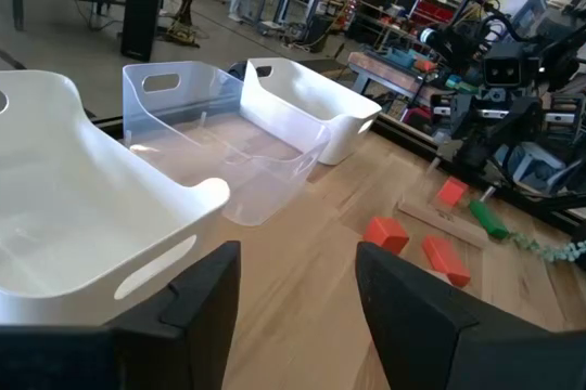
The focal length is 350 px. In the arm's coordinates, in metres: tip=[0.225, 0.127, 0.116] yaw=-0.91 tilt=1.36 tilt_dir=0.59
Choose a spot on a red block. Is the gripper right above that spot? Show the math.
Red block: at (384, 233)
Where the gripper would land: below the image
Offset right in the image: about 0.140 m
Offset up in the image: about 0.194 m
Image right, in the arm's axes = (cos(yaw), sin(yaw)) = (cos(-0.91), sin(-0.91)) = (0.614, -0.790)
Image up, in the arm's axes = (-sin(yaw), cos(yaw)) = (0.790, 0.614)
Move = offset right * image right + offset up * image up = 0.140 * (0.614, -0.790) + 0.194 * (0.790, 0.614) = (0.239, 0.009) m
Goal = tip + move = (0.225, 0.127) + (0.239, 0.009) = (0.464, 0.136) m
Distance to move = sqrt(0.239^2 + 0.009^2) = 0.239 m
Lined up (within 0.02 m)? 0.239 >= 0.02, so no
